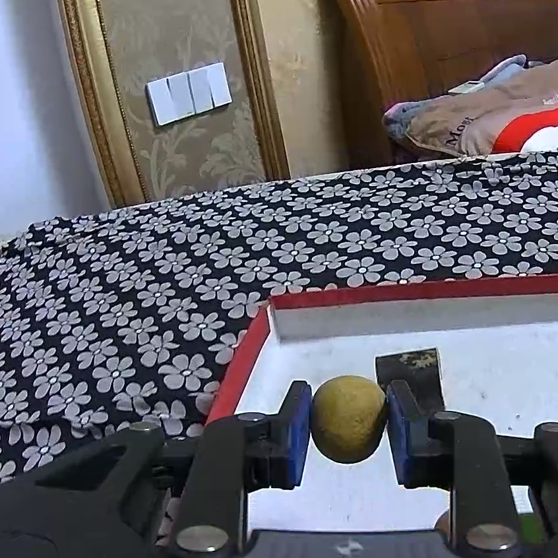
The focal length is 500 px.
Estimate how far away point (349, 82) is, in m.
1.187
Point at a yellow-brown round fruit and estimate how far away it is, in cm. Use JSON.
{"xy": [347, 423], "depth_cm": 13.4}
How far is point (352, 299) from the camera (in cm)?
31.4
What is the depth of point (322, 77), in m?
1.177
